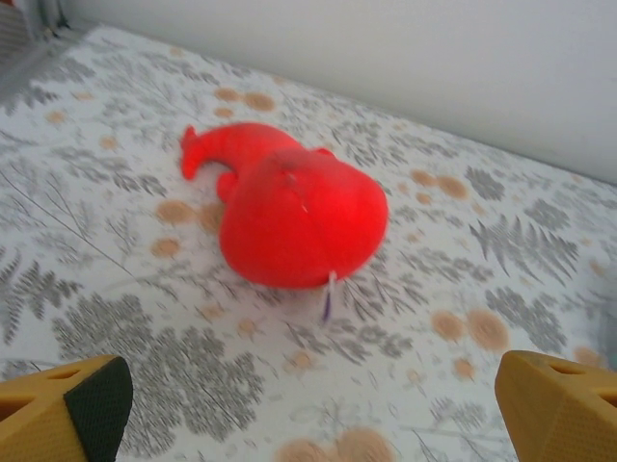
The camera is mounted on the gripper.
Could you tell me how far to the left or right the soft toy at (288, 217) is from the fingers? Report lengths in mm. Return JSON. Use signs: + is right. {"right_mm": -14}
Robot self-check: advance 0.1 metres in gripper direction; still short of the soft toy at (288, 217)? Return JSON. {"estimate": true}
